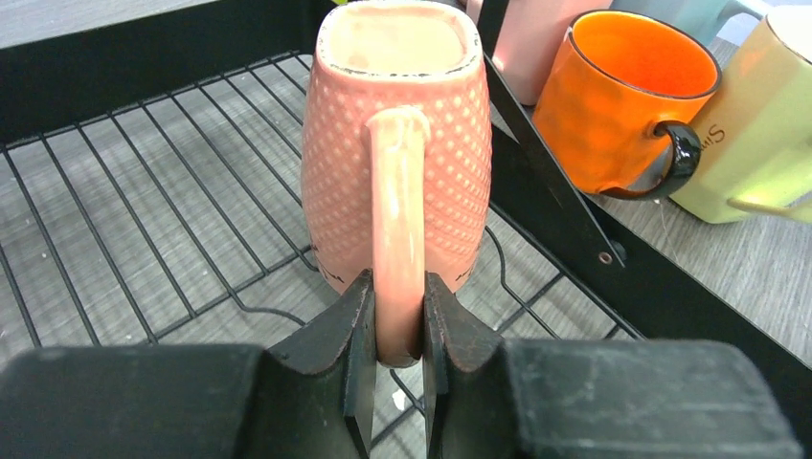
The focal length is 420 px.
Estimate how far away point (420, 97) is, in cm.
11.7
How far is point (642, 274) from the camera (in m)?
0.179
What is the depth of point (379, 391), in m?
0.189
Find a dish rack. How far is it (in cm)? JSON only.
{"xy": [156, 252], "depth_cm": 20.8}
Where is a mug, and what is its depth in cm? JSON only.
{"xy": [395, 134], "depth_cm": 11.6}
